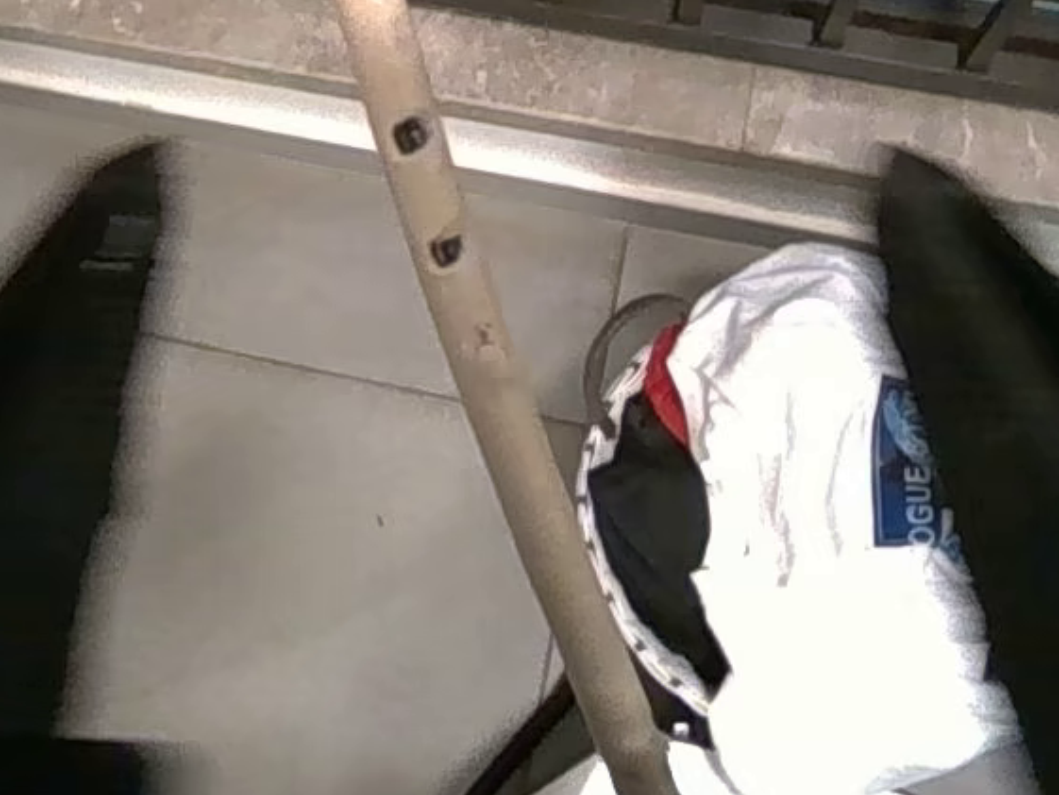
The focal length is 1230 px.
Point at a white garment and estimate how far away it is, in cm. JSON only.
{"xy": [859, 705], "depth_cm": 89.2}
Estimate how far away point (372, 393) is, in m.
1.385
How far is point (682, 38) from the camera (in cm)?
115.7
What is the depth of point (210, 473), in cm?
138.4
